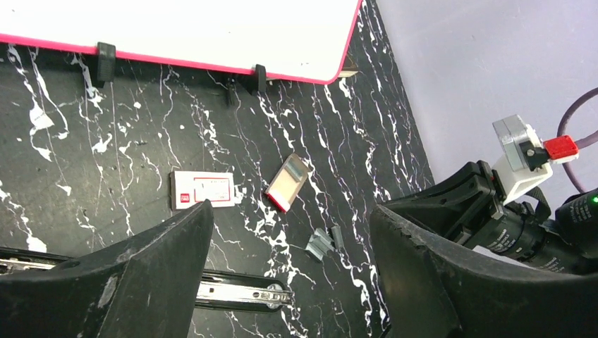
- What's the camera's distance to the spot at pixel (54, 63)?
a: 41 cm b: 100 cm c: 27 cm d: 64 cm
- c
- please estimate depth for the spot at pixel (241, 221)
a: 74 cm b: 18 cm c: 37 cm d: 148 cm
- c
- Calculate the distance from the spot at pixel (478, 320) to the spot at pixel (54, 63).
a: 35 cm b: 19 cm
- a
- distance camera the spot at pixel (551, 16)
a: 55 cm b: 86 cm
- a
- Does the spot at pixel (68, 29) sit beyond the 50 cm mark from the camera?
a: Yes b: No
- b
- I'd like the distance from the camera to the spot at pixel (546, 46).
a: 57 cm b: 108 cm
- a
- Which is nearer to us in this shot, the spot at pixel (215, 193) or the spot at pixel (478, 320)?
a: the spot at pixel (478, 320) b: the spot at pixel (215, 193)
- a
